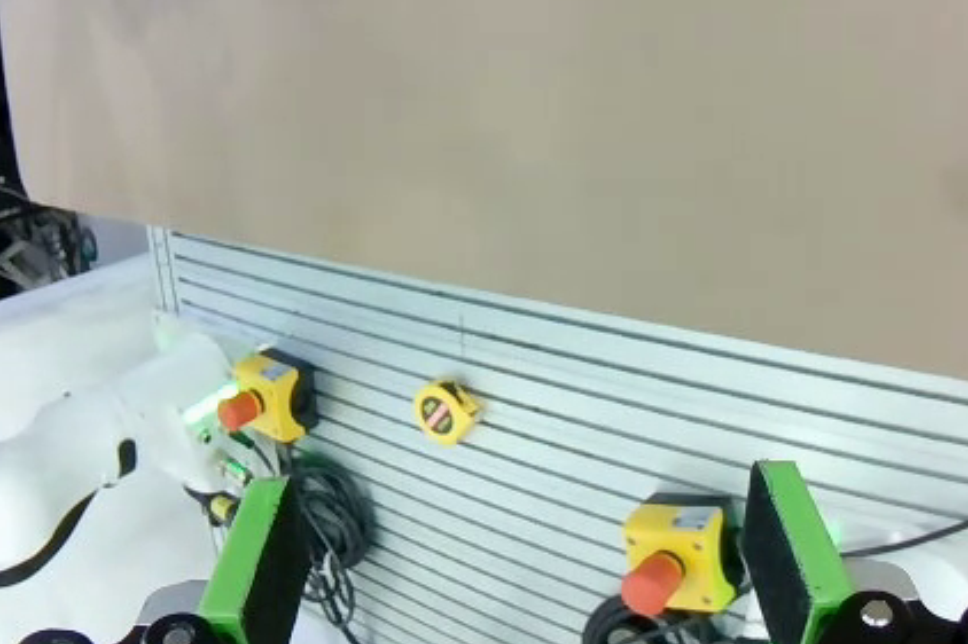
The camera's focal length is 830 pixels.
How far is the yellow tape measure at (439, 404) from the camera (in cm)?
77.6
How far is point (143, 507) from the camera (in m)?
2.02
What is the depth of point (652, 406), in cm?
64.6
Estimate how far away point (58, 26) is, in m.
0.78
